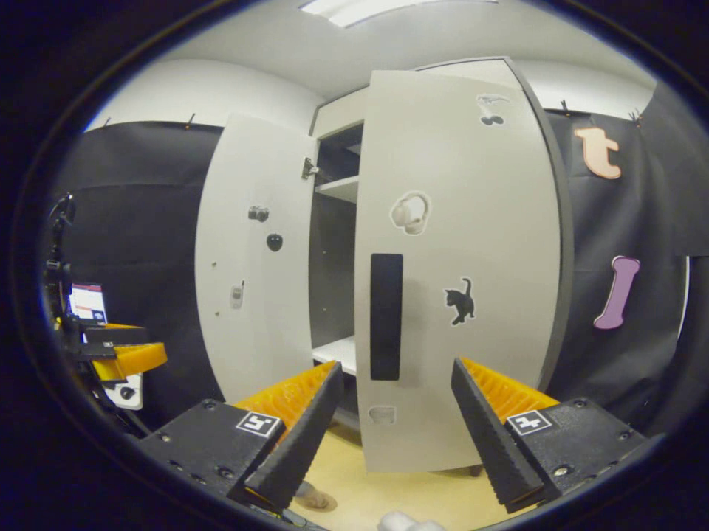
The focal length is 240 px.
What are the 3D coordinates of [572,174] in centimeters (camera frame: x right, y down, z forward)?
(73.8, -38.4, 50.0)

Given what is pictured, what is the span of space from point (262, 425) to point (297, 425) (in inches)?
0.68

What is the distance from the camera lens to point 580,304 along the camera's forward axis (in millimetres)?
506

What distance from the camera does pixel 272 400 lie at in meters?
0.093

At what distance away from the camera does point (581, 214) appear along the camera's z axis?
0.499m

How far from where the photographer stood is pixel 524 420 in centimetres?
5.2

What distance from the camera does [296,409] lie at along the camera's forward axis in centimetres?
8.9

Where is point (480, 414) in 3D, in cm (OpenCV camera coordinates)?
(5.4, 7.8, 7.6)

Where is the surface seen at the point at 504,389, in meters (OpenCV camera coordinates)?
(0.071, 0.071, 0.085)

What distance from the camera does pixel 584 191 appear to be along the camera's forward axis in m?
0.482

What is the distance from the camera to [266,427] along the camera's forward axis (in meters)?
0.063

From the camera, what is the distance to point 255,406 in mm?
86

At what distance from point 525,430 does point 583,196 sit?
0.907 m

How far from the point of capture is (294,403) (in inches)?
3.68

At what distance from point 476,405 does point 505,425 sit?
1.09 inches
